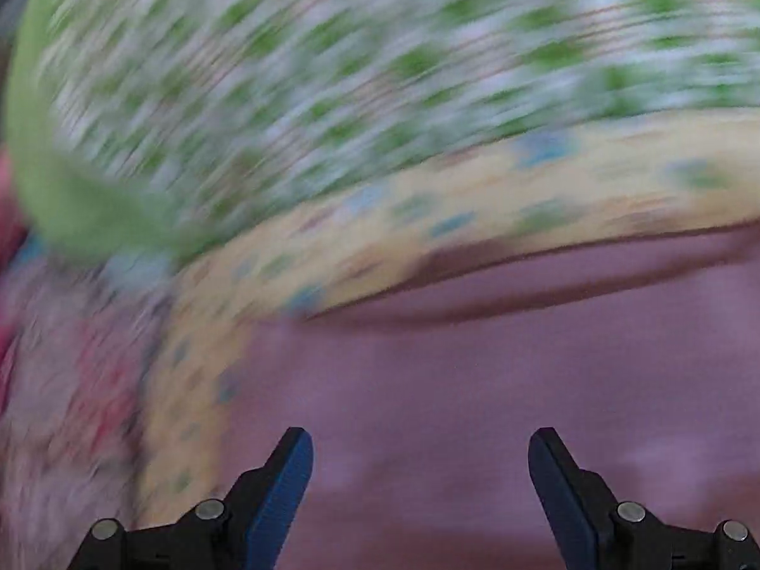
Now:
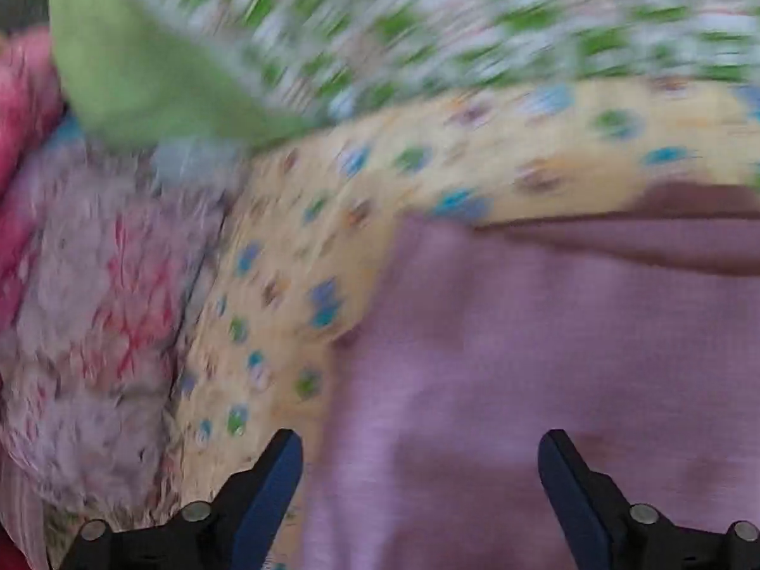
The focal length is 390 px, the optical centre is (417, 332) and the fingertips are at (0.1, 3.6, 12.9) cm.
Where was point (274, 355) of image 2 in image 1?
[202, 427]
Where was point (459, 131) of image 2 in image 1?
[304, 238]
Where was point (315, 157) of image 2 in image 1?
[219, 267]
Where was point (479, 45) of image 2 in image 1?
[310, 165]
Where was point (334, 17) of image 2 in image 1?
[209, 156]
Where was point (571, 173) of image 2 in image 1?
[378, 258]
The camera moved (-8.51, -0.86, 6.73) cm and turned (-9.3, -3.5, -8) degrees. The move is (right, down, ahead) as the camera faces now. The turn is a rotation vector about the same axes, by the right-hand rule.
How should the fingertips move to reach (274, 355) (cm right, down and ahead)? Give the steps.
In image 1: (202, 427)
Lens distortion: too large to triangulate
Depth by eye: about 27.0 cm
Right of the camera: about -10.4 cm
Down from the camera: about 1.7 cm
Offset = (right, down, depth) - fingertips = (-10.4, 1.7, 27.0) - (0.1, 3.6, 12.9) = (-10.5, -1.9, 14.1) cm
Would closing now pinch that exact spot? no
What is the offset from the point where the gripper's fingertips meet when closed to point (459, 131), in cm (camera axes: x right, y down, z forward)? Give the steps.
In image 1: (304, 238)
Lens distortion: too large to triangulate
Depth by eye: about 22.5 cm
Right of the camera: about 2.7 cm
Down from the camera: about -12.9 cm
Offset = (right, down, depth) - fingertips = (2.7, -12.9, 22.5) - (0.1, 3.6, 12.9) = (2.6, -16.5, 9.6) cm
Would closing now pinch that exact spot? no
